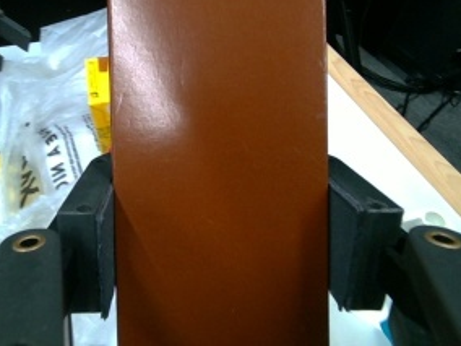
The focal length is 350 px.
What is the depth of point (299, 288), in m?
0.082
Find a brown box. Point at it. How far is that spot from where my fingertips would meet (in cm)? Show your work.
Where the fingertips would meet: at (209, 178), depth ≈ 11.2 cm
Brown box: at (219, 151), depth ≈ 8.2 cm
Forward = object depth - fingertip depth = 8.2 - 11.2 = -3.0 cm
Right of the fingertips ≈ 0.0 cm
Down from the fingertips ≈ -0.8 cm
Distance = √(forward² + right² + down²) = √((-3.0)² + 0.0² + (-0.8)²) = 3.1 cm
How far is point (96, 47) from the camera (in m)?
0.347
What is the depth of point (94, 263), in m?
0.070
